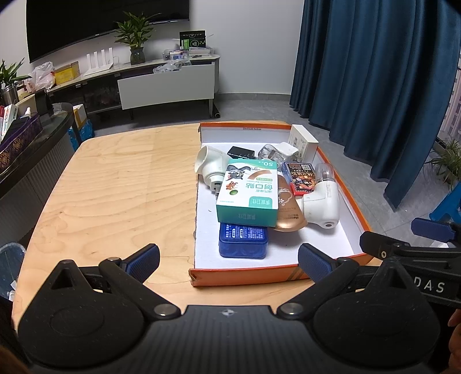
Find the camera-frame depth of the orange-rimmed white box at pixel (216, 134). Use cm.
Roughly 43.4 cm.
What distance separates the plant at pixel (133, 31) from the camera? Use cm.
The plant at pixel (133, 31) sits about 97.7 cm away.
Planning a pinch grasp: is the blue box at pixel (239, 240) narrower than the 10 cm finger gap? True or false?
true
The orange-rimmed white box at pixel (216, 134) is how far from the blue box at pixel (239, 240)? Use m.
Estimated: 0.256 m.
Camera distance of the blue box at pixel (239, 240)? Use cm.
Its depth is about 26.3 cm.
